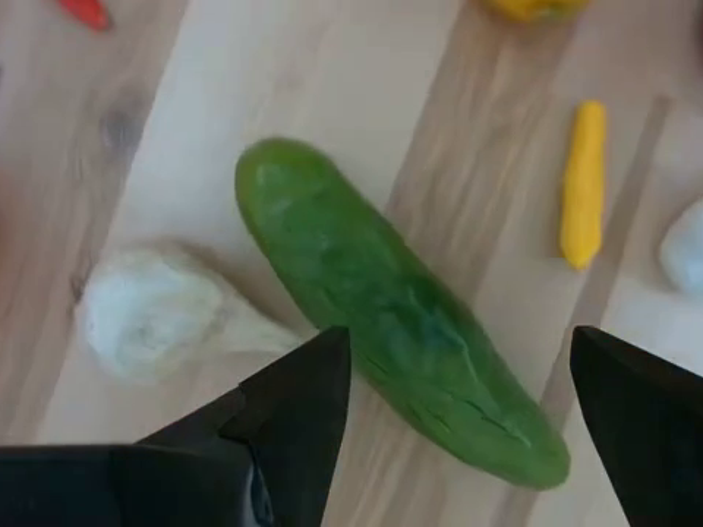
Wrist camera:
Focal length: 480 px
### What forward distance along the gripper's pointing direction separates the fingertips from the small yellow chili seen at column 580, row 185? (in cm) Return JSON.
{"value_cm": 8.8}

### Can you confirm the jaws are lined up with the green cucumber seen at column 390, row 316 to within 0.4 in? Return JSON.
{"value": false}

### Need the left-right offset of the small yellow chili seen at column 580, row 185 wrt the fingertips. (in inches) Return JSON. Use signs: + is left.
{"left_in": -2.1}

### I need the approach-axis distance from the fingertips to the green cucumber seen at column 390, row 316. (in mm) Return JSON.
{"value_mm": 36}

